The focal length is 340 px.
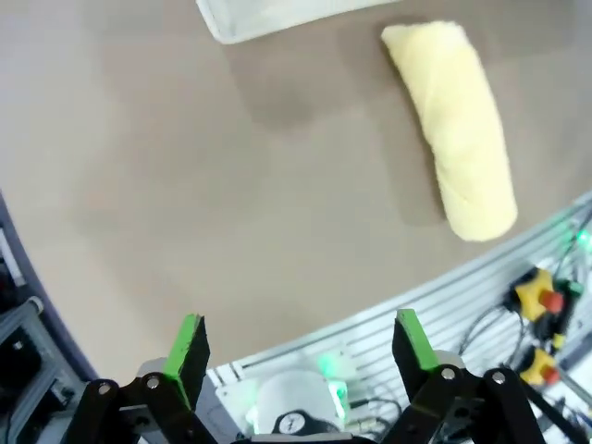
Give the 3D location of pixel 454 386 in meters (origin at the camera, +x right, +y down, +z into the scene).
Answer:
(0.050, 0.050, 0.088)

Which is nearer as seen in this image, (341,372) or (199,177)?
(199,177)

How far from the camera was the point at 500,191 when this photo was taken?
281 millimetres

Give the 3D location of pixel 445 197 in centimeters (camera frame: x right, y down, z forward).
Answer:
(15.3, -3.0, 31.9)

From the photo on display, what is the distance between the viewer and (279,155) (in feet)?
1.045

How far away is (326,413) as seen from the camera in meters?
0.464

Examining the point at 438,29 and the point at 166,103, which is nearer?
the point at 438,29

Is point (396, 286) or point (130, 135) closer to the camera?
point (130, 135)

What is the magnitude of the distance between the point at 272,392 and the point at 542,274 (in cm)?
55.7

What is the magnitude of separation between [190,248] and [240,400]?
346 mm

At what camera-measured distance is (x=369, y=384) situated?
57.5 centimetres

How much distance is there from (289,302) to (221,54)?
265 mm

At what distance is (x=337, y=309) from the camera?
365 mm

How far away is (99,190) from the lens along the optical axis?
301mm

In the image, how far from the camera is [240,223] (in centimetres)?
32.9

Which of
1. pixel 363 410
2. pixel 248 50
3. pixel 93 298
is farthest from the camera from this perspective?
pixel 363 410

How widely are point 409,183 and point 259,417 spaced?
0.426m

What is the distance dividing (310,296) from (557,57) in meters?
0.482

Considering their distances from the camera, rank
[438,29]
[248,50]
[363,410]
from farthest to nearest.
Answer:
1. [363,410]
2. [248,50]
3. [438,29]

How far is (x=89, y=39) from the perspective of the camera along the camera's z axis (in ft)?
0.858

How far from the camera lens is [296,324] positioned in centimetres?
36.3

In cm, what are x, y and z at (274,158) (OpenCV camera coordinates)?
(-2.0, -6.6, 31.9)
